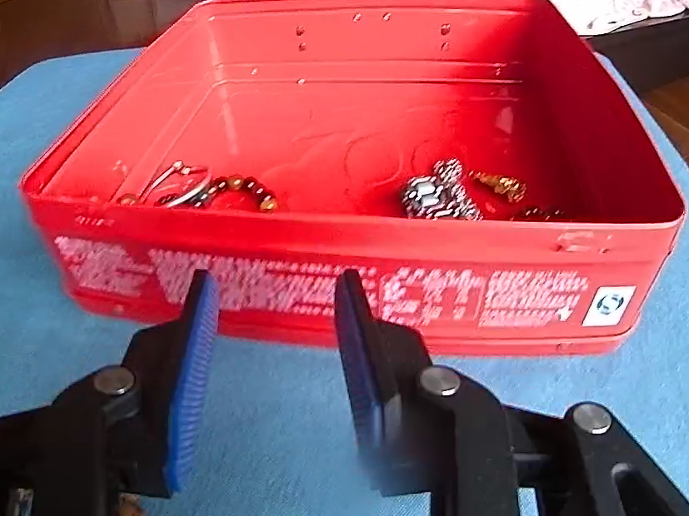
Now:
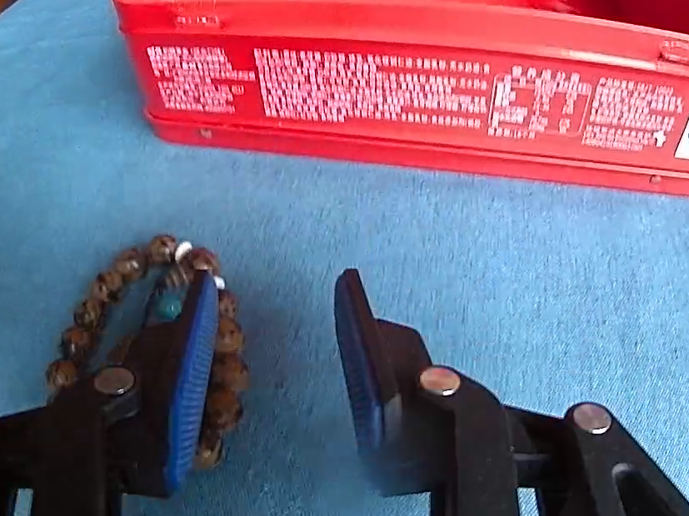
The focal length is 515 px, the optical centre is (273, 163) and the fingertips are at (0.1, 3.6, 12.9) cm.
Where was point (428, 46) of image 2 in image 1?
[313, 254]
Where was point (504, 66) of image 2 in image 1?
[390, 268]
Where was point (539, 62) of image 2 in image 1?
[427, 263]
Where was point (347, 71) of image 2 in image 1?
[237, 272]
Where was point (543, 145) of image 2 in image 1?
[438, 328]
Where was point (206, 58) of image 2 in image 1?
[109, 251]
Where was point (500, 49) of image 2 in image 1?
[385, 255]
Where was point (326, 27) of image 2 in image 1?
[213, 235]
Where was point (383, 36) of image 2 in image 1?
[269, 245]
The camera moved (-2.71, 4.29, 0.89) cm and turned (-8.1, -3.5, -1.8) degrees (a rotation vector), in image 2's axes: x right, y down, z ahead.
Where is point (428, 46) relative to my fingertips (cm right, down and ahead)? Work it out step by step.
Same point in image 1: (313, 254)
Lens distortion: small
Without the rotation = (313, 254) rotated by (8.1, 3.5, 1.8) degrees = (342, 182)
Disparity in y = 182 - 46 = 136 px
Pixels from centre = 182 - 163 = 19 px
Depth = (focal length · move down - pixels from centre · move ahead) / disparity = (515 · 4.29 - 19 · 0.89) / 136 = (2209.35 - 16.91) / 136 = 2192.44 / 136 = 16.1 cm
Right of the camera ≈ 5.1 cm
Down from the camera ≈ -3.9 cm
From the fingertips = (right, down, depth) - fingertips = (5.1, -3.9, 16.1) - (0.1, 3.6, 12.9) = (5.0, -7.5, 3.2) cm
Between the fingers? no
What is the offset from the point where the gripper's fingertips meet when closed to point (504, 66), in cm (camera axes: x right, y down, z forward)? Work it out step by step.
Same point in image 1: (390, 268)
Lens distortion: too large to triangulate
Depth ≈ 14.9 cm
Right of the camera ≈ 7.3 cm
Down from the camera ≈ -3.1 cm
From the fingertips = (right, down, depth) - fingertips = (7.3, -3.1, 14.9) - (0.1, 3.6, 12.9) = (7.2, -6.7, 2.0) cm
Between the fingers? no
